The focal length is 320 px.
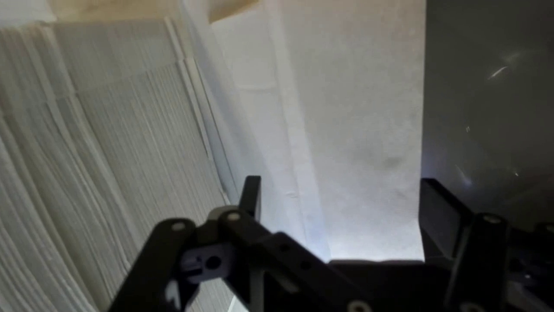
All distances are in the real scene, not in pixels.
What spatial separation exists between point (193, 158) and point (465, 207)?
167 mm

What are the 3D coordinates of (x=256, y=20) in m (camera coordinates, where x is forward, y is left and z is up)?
(0.204, 0.015, 0.088)

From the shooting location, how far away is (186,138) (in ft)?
0.72

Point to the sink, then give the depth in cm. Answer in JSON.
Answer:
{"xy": [488, 108], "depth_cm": 21.4}

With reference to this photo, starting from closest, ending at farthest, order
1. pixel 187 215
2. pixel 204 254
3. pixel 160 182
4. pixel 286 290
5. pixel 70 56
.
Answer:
pixel 286 290, pixel 204 254, pixel 70 56, pixel 160 182, pixel 187 215

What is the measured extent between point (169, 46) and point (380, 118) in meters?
0.15

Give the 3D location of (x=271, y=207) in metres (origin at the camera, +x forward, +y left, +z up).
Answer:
(0.262, 0.007, -0.041)

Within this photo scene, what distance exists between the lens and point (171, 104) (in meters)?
0.21

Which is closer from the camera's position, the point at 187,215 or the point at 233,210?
the point at 233,210

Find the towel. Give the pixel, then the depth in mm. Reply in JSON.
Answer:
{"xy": [363, 121], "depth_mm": 219}

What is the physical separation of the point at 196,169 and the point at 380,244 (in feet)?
0.52

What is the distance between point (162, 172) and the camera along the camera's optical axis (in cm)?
18.8

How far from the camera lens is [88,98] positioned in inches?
5.59

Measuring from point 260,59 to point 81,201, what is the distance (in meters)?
0.14

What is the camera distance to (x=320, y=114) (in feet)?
0.73

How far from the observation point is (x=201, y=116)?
0.24 meters

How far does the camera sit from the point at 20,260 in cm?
10.5

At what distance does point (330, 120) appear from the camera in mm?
223

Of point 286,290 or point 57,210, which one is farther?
point 57,210
